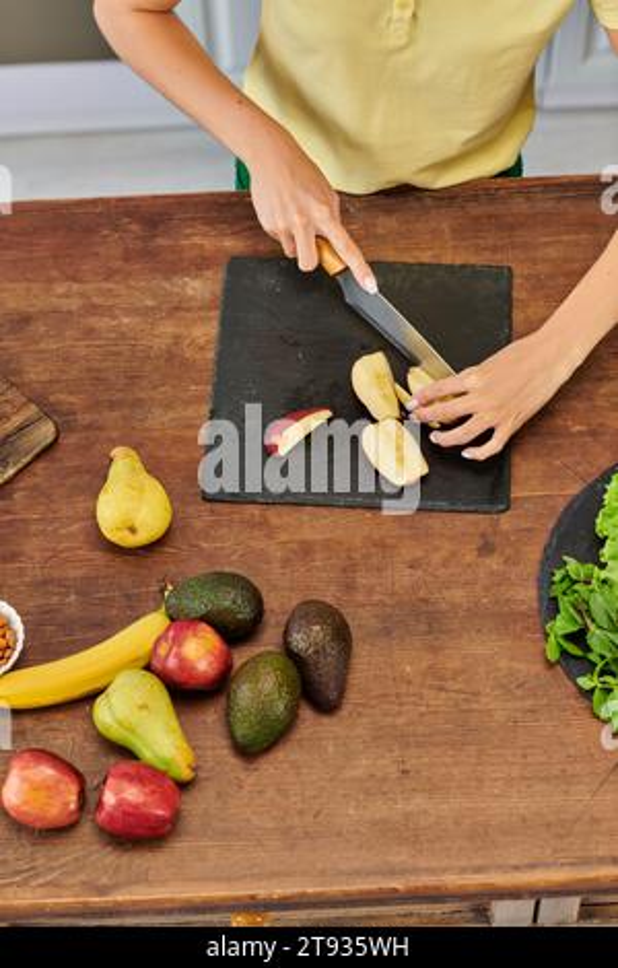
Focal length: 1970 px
[request] The apple slice seen at <394, 452>: how long? In m, please. Just the number.
[reply] 0.07
[request] Teleop here, how wide is the yellow pear seen at <132, 503> so I can set the jaws? In m, please. Just the number.
[reply] 0.06
[request] Could you tell me whether the green pear seen at <145, 723> would fit into a gap 0.031 m wide? (Y/N)
[reply] N.
